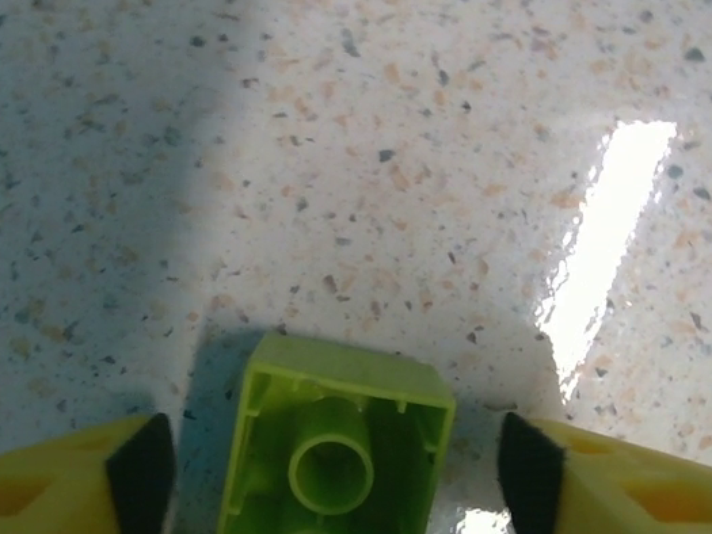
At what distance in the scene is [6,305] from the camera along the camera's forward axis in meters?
0.10

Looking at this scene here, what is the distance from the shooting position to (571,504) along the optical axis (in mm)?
69

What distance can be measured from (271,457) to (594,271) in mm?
68

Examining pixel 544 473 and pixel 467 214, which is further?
pixel 467 214

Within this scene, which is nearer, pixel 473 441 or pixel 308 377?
pixel 308 377

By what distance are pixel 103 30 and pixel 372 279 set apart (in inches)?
2.67

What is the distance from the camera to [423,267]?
3.93 inches

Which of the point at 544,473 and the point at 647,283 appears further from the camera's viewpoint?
the point at 647,283

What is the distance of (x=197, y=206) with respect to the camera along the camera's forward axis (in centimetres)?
9.7

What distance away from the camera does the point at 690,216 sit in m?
0.10

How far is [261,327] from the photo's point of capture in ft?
0.33

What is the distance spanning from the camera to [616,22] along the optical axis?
0.10 m

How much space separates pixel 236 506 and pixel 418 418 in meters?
0.03

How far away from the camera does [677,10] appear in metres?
0.10

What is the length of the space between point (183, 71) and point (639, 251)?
9.1 cm

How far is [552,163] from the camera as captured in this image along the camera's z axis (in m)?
0.10

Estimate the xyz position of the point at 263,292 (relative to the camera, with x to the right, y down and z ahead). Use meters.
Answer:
(-0.018, 0.005, 0.100)

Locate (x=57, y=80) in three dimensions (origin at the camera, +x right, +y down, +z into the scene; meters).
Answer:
(-0.056, -0.035, 0.094)

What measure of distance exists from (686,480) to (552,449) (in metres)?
0.02

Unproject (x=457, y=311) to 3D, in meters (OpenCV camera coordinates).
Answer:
(0.019, 0.008, 0.101)
